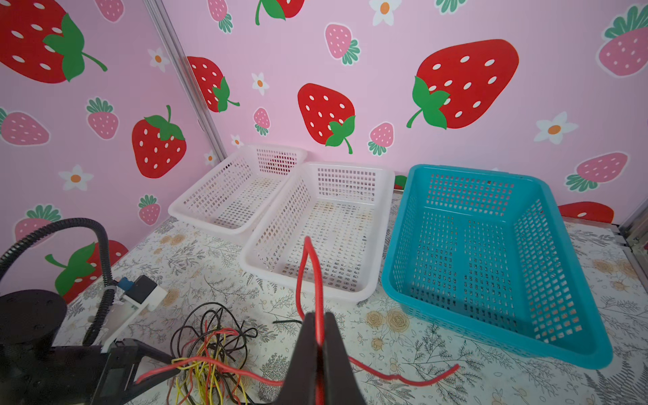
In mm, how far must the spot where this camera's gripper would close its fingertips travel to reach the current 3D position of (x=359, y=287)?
391

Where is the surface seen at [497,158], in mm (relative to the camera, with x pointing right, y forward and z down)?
(416, 530, -84)

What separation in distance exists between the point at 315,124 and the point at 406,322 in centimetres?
53.3

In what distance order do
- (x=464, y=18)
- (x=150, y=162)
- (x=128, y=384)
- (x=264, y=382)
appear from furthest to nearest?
1. (x=150, y=162)
2. (x=464, y=18)
3. (x=264, y=382)
4. (x=128, y=384)

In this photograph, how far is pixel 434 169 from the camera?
546 millimetres

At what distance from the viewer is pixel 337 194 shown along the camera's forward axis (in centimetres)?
65.5

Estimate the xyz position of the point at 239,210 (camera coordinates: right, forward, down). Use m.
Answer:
(-0.249, 0.698, 0.037)

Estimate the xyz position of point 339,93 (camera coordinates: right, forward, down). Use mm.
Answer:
(50, 604, -259)

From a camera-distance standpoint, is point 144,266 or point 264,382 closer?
point 264,382

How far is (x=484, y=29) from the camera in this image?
0.42 meters

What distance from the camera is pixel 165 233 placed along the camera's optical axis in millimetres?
684

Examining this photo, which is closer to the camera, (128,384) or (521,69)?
(128,384)

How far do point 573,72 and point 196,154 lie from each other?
1.03 metres

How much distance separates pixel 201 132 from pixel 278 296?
0.68 metres

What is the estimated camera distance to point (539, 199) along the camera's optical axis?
1.465 feet

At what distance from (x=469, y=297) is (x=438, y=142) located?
33.5cm

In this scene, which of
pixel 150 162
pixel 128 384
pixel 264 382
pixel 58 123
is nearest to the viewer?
pixel 128 384

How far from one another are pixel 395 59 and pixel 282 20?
29.2cm

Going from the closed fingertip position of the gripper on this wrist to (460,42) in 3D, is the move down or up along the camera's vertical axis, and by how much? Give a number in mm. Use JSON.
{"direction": "up", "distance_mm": 333}

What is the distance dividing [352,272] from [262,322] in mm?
203

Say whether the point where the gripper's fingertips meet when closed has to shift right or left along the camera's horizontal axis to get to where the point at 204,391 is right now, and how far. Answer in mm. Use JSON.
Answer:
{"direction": "left", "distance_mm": 182}

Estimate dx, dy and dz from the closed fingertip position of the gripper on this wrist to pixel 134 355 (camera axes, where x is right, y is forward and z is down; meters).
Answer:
(-0.237, 0.196, 0.139)

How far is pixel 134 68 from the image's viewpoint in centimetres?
64.3

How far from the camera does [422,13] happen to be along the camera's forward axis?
44.1cm

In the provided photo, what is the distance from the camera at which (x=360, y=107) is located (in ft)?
1.97

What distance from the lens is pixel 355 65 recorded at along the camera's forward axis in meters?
0.55
